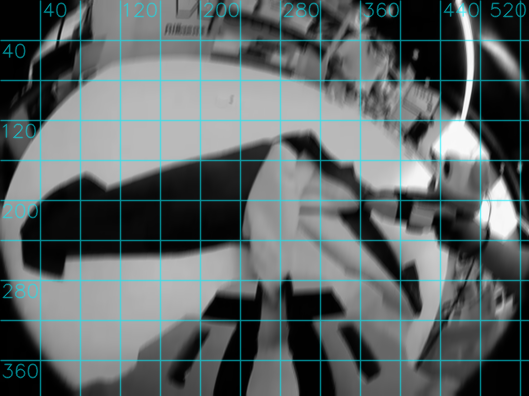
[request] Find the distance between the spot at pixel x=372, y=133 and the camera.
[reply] Looks like 69.5 cm.
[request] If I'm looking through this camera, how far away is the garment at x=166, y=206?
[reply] Roughly 13.1 cm.
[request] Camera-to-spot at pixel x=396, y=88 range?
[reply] Roughly 275.2 cm from the viewpoint.
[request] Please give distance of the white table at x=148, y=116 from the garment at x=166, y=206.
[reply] That's roughly 18.2 cm.
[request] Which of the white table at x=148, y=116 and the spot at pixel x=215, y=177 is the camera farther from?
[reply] The white table at x=148, y=116 is more distant.
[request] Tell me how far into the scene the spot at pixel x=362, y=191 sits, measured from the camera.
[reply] It's about 19.3 cm away.
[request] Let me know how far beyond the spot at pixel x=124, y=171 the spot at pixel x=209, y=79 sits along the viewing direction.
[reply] 25.2 cm more distance.
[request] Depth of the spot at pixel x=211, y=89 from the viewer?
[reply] Its depth is about 33.6 cm.
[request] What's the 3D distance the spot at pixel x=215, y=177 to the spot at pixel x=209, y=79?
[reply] Straight line: 40.4 cm.
